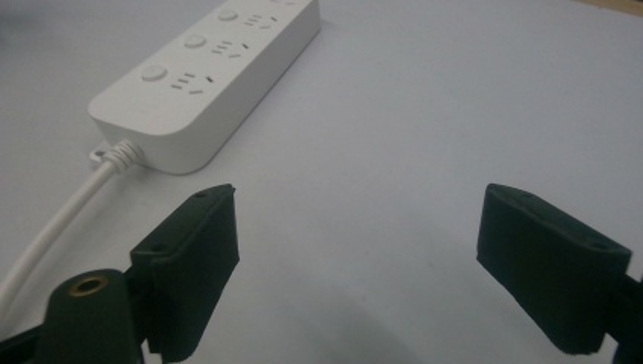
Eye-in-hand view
How far off is the power strip at (208, 75) from whoever took this picture? Tell me briefly.
=> The power strip at (208, 75) appears at a camera distance of 20.1 cm.
How far off is the spot at pixel (158, 284) from whoever took this picture? Tell me briefly.
=> The spot at pixel (158, 284) appears at a camera distance of 6.3 cm.
How far off is the spot at pixel (260, 55) from whoever took this picture? Tell me briefly.
=> The spot at pixel (260, 55) appears at a camera distance of 21.8 cm.
How far off is the spot at pixel (536, 258) from whoever took this picture? Tell me briefly.
=> The spot at pixel (536, 258) appears at a camera distance of 7.5 cm.
How far off is the spot at pixel (319, 193) from whoever took this picture? Tell me briefly.
=> The spot at pixel (319, 193) appears at a camera distance of 18.2 cm.
How far off is the spot at pixel (31, 294) from whoever took this picture? Tell me briefly.
=> The spot at pixel (31, 294) appears at a camera distance of 14.8 cm.
